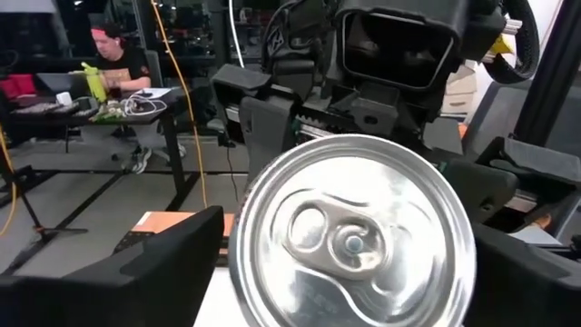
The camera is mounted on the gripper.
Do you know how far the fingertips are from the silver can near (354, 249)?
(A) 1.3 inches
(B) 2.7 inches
A
